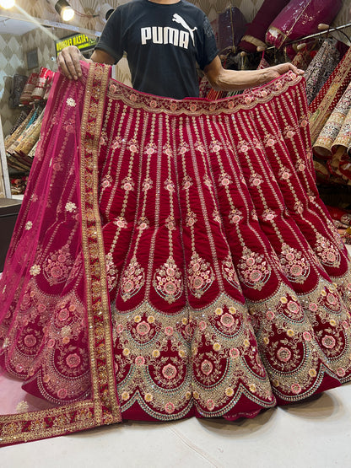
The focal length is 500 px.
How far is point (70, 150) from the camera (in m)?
1.829
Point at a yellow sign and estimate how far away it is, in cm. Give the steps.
Location: (75, 41)
Edge pixels: (55, 45), (97, 40)
Size in pixels = sqrt((97 - 55)^2 + (45 - 40)^2) = 42 px
True size: about 36.0 cm
Distance = focal length * true size / size in pixels = 500 * 36.0 / 42 = 428.6 cm
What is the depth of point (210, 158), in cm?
190.4
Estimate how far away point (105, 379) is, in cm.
156.2
